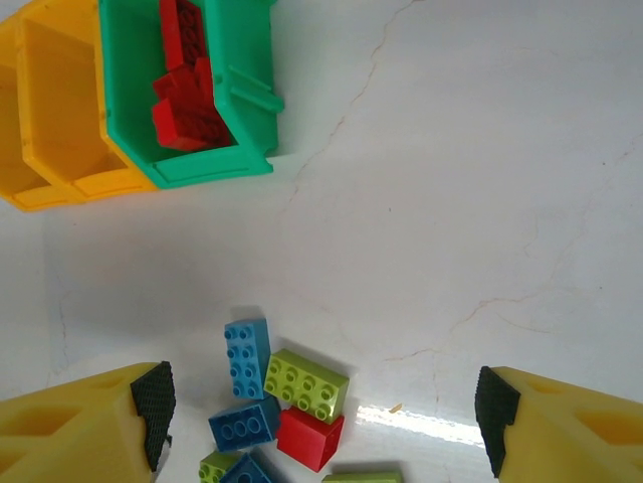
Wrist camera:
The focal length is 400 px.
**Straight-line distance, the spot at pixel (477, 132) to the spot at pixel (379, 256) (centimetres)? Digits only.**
10.7

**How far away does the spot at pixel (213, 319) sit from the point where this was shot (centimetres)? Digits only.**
37.2

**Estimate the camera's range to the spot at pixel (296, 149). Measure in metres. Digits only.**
0.321

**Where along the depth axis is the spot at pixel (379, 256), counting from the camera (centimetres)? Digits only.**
29.1

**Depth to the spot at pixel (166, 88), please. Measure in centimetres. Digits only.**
33.2

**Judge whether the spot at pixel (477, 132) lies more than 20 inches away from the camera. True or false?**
false

